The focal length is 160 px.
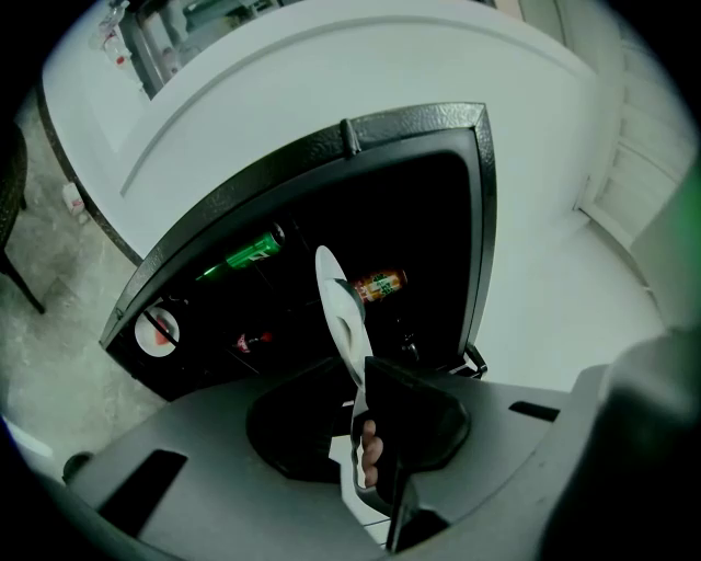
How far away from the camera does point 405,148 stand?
3.31 inches

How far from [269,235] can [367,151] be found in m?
0.235

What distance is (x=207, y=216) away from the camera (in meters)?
0.091

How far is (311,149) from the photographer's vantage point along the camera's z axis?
0.081m

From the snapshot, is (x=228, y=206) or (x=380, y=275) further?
(x=380, y=275)

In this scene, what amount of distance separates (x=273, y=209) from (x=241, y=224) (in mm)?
26

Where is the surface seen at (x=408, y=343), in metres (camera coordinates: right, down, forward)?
(0.100, 0.120, 0.280)

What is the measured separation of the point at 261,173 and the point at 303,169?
0.089ft

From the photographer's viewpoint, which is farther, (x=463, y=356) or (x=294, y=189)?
(x=463, y=356)

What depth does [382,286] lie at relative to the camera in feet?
1.051

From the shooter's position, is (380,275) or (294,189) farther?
(380,275)

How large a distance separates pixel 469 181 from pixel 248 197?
157 millimetres

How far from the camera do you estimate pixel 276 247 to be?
0.919 feet

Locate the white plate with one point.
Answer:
(335, 301)

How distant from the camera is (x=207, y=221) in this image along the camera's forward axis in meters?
0.093

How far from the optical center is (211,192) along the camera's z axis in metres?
0.084

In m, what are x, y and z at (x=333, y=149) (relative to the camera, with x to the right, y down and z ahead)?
(-0.011, -0.075, 0.082)

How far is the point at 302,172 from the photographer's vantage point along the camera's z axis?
0.088 metres
